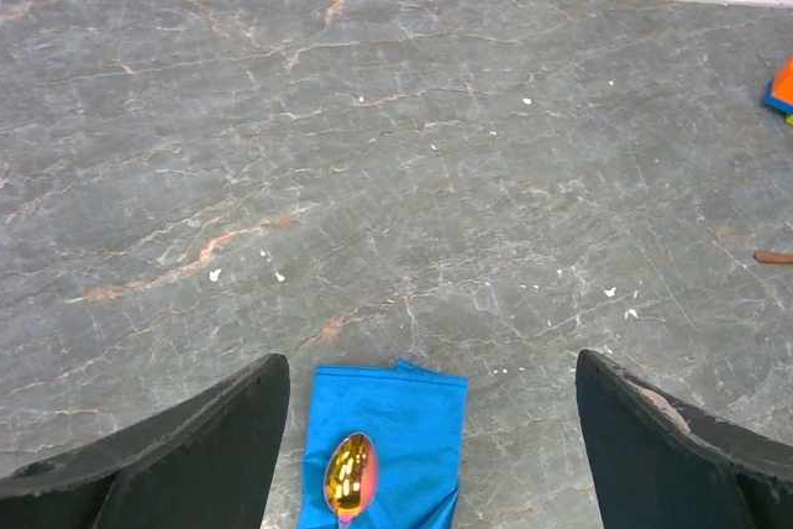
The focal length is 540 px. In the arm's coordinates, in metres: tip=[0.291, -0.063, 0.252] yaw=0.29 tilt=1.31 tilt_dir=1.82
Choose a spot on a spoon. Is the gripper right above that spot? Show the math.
Spoon: at (350, 481)
Where the gripper would land: (384, 466)
Error right in the image ≈ -0.022 m
Error up in the image ≈ -0.010 m
Image right, in the arm's axes = (cos(yaw), sin(yaw)) = (cos(0.29), sin(0.29)) = (0.958, 0.286)
Image up, in the arm's axes = (-sin(yaw), cos(yaw)) = (-0.286, 0.958)
Move = error right · image right + error up · image up = -0.022 · (0.958, 0.286) + (-0.010) · (-0.286, 0.958) = (-0.018, -0.016) m
Goal = tip + move = (0.291, -0.063) + (-0.018, -0.016) = (0.273, -0.079) m
Distance to move = √((-0.018)² + (-0.016)²) = 0.024 m
Lined up (within 0.02 m)? 0.024 ≥ 0.02, so no
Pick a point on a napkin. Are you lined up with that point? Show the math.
Napkin: at (397, 404)
Where the gripper would land: (384, 466)
Error right in the image ≈ 0.007 m
Error up in the image ≈ 0.040 m
Image right, in the arm's axes = (cos(yaw), sin(yaw)) = (cos(0.29), sin(0.29)) = (0.958, 0.286)
Image up, in the arm's axes = (-sin(yaw), cos(yaw)) = (-0.286, 0.958)
Move = error right · image right + error up · image up = 0.007 · (0.958, 0.286) + 0.040 · (-0.286, 0.958) = (-0.005, 0.040) m
Goal = tip + move = (0.291, -0.063) + (-0.005, 0.040) = (0.286, -0.023) m
Distance to move = √((-0.005)² + 0.040²) = 0.040 m
Lined up (within 0.02 m)? 0.040 ≥ 0.02, so no
